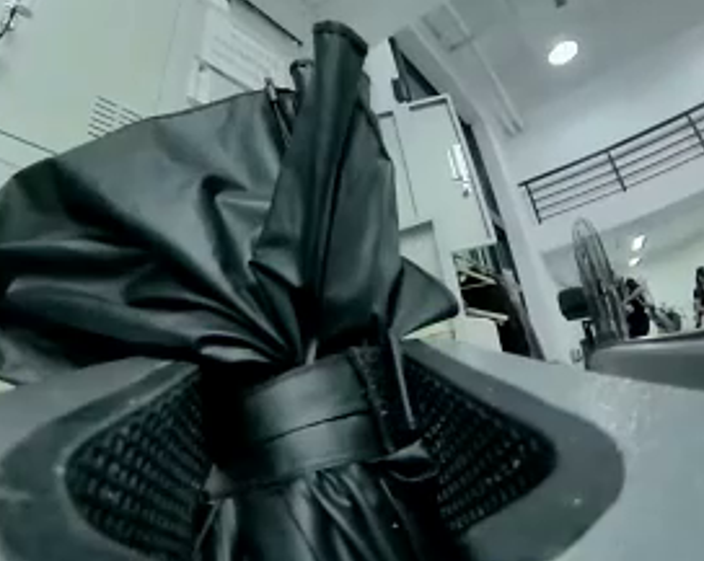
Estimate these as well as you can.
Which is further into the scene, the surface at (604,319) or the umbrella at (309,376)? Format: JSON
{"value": "surface at (604,319)"}

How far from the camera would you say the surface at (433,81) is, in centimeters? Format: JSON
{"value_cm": 474.9}

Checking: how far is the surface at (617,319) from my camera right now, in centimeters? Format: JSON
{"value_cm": 178.2}

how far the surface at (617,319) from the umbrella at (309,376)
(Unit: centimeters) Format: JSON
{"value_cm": 212.0}

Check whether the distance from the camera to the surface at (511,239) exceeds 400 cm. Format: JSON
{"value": true}

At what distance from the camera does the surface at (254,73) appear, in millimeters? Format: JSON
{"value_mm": 660}

